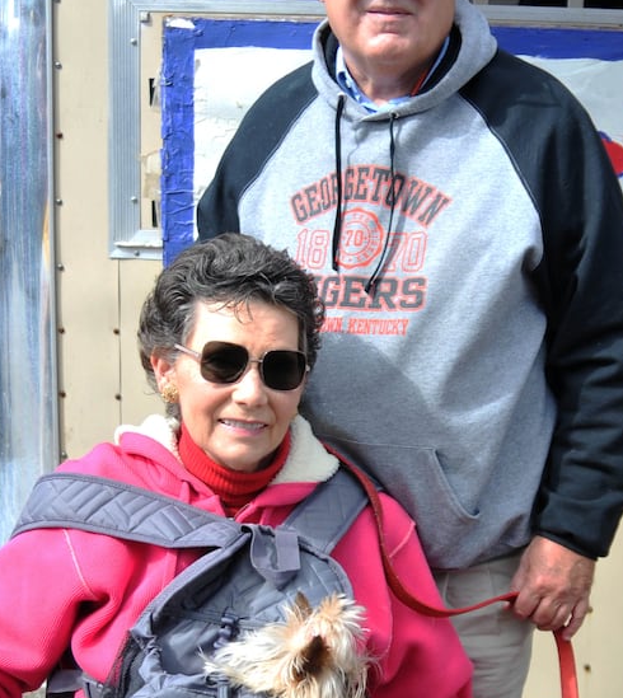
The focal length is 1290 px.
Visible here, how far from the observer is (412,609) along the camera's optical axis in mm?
2054

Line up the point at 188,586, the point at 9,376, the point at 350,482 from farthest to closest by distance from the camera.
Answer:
the point at 9,376 > the point at 350,482 > the point at 188,586

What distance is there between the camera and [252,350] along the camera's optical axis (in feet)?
6.39

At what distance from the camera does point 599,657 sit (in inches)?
139

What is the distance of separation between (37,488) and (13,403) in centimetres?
175

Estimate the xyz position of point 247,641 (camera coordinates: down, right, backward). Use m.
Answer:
(0.38, -0.08, -1.66)

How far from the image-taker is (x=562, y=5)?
3.95 metres

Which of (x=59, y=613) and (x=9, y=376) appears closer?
(x=59, y=613)

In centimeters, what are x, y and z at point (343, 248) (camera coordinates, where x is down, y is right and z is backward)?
(-17, 6, -224)

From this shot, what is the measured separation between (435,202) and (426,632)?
72 centimetres

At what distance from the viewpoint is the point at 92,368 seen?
11.9 feet

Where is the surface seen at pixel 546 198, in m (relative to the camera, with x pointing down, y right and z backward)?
(-0.25, 0.39, -2.16)

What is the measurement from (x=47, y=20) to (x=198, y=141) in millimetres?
523

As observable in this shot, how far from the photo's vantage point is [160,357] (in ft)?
6.81

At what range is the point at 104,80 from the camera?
3.49 m

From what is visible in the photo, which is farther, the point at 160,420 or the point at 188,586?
the point at 160,420

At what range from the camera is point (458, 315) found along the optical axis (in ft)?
7.07

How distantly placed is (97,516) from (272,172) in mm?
758

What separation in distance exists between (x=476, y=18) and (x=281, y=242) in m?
0.53

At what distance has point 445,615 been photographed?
208cm

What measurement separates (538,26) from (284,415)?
173 cm

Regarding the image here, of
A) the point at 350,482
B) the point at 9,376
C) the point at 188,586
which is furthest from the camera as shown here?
the point at 9,376

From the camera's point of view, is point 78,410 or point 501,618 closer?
point 501,618
